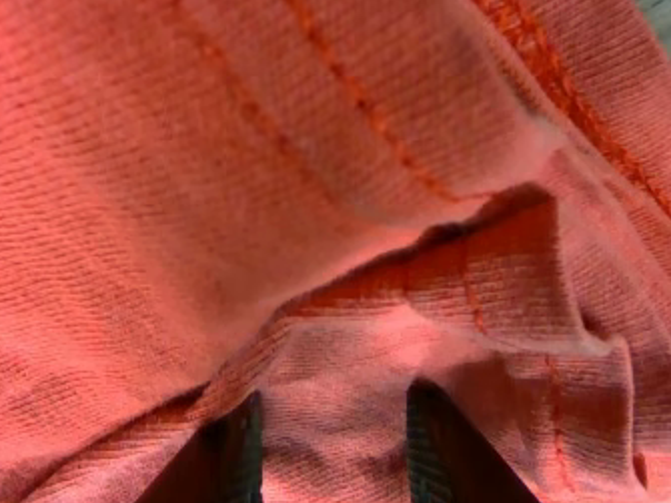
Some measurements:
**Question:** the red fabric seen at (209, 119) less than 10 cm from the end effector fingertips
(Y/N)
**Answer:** Y

